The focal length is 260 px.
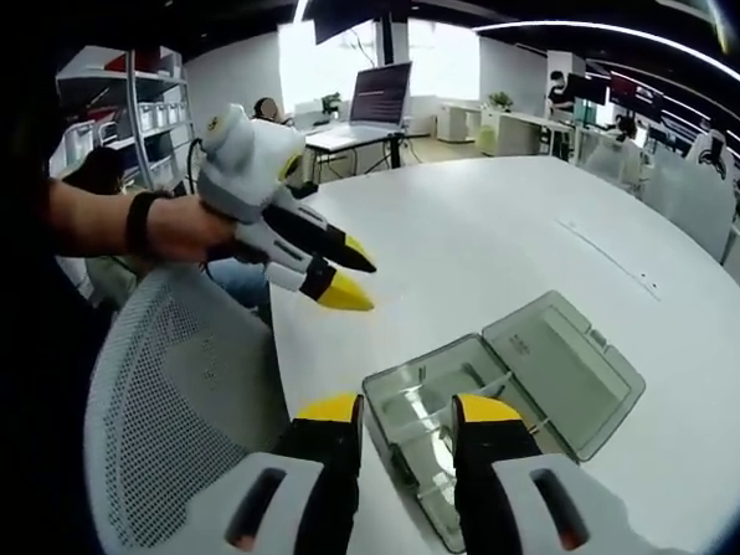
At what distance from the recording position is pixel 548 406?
16.3 centimetres

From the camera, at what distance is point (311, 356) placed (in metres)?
0.285

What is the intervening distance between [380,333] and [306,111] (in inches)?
109.44

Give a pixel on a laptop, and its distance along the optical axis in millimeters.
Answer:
(378, 101), 792 millimeters

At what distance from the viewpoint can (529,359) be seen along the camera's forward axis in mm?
205

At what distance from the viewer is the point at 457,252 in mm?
404

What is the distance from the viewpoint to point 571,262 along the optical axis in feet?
1.153

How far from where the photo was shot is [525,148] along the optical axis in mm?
3684

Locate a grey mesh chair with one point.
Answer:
(168, 411)

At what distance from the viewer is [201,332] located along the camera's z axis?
0.704 ft

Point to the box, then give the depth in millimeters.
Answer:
(421,405), 224 millimeters

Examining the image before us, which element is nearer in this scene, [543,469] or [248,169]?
[543,469]

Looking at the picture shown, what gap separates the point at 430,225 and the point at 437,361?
31.2 centimetres

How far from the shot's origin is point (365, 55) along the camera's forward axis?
10.139ft

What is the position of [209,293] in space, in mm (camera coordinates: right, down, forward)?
(-179, 17, 251)

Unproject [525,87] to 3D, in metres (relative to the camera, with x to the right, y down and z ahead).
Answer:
(3.293, -4.263, 3.889)

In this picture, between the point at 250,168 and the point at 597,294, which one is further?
the point at 597,294

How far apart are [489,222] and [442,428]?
1.316 feet

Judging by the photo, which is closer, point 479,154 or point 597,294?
point 597,294

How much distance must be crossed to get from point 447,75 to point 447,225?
5246mm
